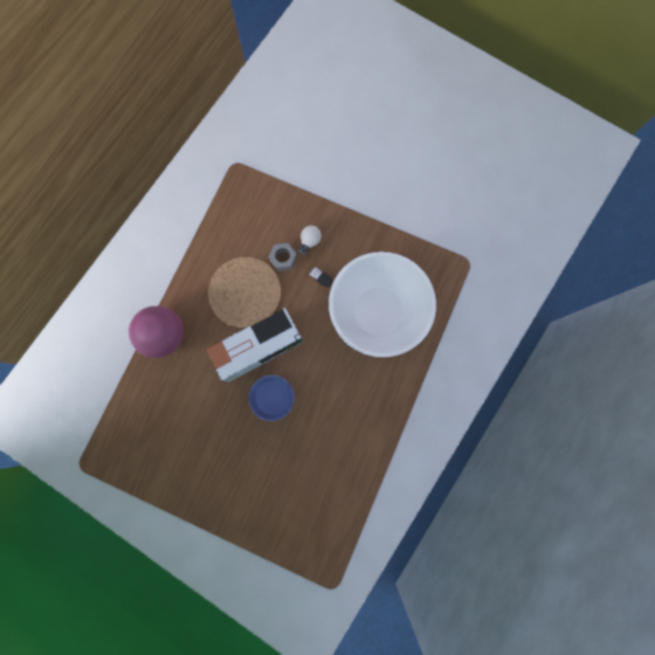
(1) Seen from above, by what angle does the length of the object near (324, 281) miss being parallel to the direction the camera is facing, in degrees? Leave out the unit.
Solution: 52
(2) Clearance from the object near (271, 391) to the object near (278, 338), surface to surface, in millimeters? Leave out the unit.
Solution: 18
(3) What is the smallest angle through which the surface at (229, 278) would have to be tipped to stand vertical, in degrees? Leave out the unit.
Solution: 90
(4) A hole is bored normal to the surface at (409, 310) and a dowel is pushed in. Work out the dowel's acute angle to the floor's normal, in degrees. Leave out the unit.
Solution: 41
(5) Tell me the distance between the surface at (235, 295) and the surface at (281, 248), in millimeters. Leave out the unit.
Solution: 88
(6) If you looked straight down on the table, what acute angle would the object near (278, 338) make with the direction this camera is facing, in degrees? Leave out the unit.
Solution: 63
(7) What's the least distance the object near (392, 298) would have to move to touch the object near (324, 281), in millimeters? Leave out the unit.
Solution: 23
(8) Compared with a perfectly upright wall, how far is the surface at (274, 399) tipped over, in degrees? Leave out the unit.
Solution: 90
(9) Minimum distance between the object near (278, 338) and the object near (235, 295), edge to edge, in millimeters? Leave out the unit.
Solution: 5
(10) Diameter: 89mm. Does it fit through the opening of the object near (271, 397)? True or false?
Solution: False.
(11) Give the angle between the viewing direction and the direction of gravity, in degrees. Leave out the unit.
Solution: 10
